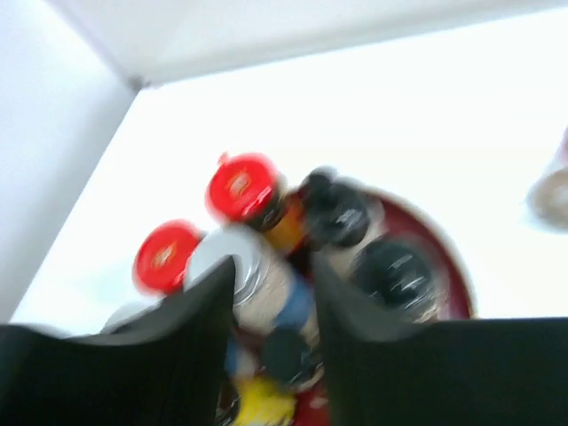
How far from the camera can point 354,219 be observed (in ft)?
0.87

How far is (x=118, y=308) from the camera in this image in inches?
18.73

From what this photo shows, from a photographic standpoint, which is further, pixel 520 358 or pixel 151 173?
pixel 151 173

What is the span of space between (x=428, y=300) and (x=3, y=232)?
2.270ft

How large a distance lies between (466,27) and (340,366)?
547 millimetres

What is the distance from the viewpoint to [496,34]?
0.44 meters

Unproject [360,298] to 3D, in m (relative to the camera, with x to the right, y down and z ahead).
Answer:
(0.020, 0.022, 0.094)

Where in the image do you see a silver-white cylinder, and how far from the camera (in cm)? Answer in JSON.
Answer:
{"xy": [271, 284], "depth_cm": 25.7}

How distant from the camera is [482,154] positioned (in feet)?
1.22

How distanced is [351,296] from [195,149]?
0.53m

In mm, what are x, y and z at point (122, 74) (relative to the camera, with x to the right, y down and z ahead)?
(-371, -324, 789)

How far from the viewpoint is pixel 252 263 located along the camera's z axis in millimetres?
237

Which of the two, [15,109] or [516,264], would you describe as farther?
[15,109]

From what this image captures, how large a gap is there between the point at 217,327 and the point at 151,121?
65.5cm

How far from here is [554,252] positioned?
301 millimetres

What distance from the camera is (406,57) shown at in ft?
1.59

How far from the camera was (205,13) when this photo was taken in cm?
59.1

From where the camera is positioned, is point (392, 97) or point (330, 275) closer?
point (330, 275)
